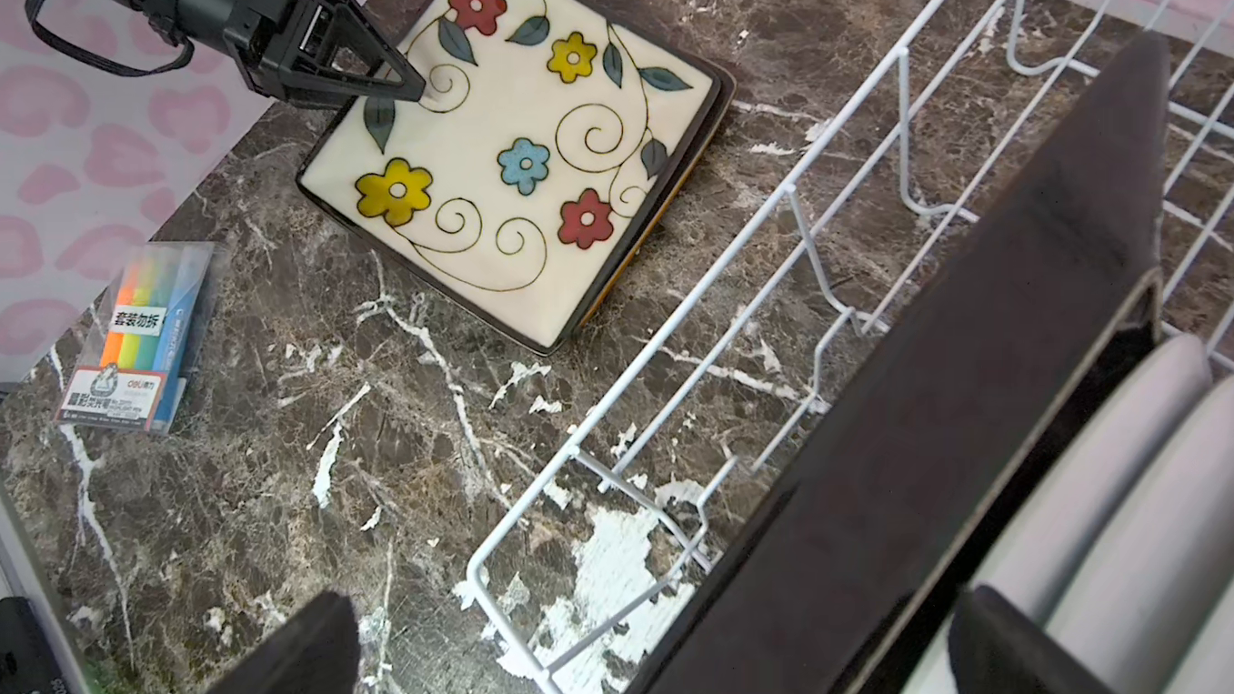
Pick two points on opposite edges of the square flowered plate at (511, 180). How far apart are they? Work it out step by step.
Real size: about 21.2 cm
Edges: (423, 275), (600, 13)
Size in the image = sqrt((600 - 423)^2 + (275 - 13)^2) = 316 px
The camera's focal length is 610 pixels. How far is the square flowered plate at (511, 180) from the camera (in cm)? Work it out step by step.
Depth = focal length * real size / size in the image = 610 * 21.2 / 316 = 40.9 cm
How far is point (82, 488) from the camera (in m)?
0.442
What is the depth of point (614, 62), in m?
0.423
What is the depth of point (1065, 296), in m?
0.136
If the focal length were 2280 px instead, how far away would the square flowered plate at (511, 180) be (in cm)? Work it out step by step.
Depth = focal length * real size / size in the image = 2280 * 21.2 / 316 = 153.0 cm
